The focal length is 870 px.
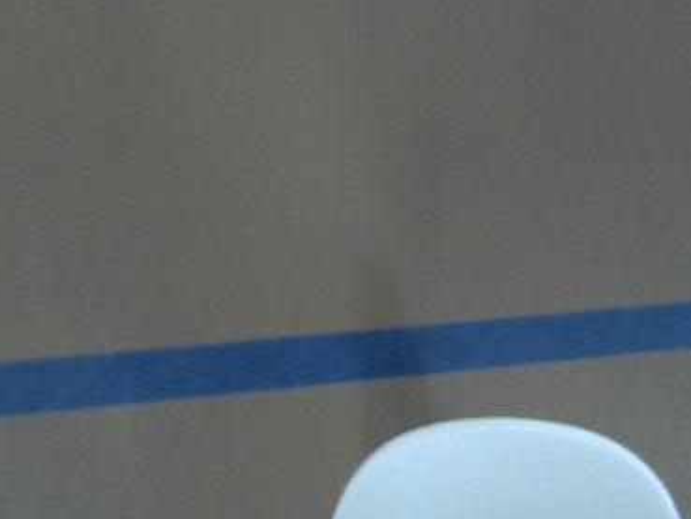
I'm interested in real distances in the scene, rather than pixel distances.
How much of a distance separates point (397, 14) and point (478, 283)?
0.057 meters

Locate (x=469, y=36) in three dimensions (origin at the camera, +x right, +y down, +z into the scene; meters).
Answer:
(0.025, -0.045, 0.173)

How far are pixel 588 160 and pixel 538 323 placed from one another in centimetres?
3.6

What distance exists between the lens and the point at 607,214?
0.181 meters

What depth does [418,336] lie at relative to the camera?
0.180 m

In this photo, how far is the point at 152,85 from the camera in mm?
169

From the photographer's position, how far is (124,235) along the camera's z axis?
17.2 cm

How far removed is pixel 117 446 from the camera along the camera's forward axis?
0.176m

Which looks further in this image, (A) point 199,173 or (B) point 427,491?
(A) point 199,173

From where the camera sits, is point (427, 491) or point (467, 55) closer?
point (427, 491)

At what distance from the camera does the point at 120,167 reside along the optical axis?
0.170 metres

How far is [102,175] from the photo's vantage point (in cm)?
17.0

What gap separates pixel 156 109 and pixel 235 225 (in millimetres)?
27

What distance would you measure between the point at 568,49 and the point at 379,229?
0.178 feet

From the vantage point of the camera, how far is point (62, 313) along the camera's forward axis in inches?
6.78

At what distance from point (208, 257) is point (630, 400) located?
0.095 meters

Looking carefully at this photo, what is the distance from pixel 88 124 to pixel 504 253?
86 mm

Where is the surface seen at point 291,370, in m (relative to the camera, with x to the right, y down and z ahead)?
(-0.011, 0.022, 0.178)

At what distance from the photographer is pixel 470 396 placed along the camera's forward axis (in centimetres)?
18.3

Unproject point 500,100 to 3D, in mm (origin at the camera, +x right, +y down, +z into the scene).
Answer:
(32, -33, 176)

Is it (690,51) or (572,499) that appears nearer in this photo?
(572,499)
